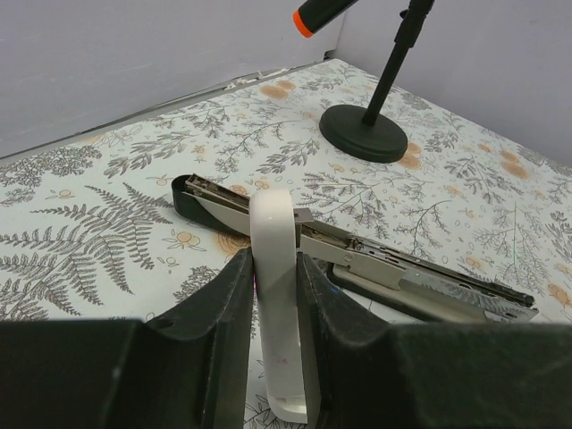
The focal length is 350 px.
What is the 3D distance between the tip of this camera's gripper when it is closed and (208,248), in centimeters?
12.3

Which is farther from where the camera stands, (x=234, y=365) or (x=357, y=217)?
(x=357, y=217)

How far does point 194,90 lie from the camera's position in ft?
1.521

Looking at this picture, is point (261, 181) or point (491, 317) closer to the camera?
point (491, 317)

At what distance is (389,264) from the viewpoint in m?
0.250

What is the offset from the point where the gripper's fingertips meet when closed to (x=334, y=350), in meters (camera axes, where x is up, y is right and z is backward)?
(-0.005, 0.011, 0.090)

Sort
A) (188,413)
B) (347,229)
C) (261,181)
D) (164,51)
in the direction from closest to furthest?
(188,413) < (347,229) < (261,181) < (164,51)

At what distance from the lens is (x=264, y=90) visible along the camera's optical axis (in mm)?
489

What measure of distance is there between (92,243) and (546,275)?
39.5cm

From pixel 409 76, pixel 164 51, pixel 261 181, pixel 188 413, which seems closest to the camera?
pixel 188 413

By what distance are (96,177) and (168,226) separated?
81mm

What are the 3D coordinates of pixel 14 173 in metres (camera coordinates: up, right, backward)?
(0.034, -0.207, -0.272)

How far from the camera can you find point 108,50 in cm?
34.0

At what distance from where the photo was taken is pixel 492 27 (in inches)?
21.98

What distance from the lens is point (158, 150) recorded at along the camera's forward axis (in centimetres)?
33.4

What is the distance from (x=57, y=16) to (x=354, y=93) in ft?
1.342

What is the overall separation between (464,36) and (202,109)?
47.3cm

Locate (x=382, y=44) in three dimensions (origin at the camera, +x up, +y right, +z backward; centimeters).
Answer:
(33.1, 19.9, -66.4)

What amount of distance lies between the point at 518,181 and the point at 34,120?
0.564 meters

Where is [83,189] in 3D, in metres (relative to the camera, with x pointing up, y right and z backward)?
(0.022, -0.155, -0.275)

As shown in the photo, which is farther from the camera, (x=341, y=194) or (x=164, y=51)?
(x=164, y=51)

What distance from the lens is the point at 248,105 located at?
17.48 inches

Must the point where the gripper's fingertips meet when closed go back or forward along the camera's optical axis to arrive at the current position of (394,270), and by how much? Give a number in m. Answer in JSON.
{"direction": "forward", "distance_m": 0.101}

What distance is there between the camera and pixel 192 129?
1.231 ft

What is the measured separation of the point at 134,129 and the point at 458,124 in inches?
19.27

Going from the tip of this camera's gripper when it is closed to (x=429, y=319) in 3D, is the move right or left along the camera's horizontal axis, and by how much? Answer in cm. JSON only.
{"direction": "right", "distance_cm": 11.1}

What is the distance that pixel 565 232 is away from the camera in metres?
0.395
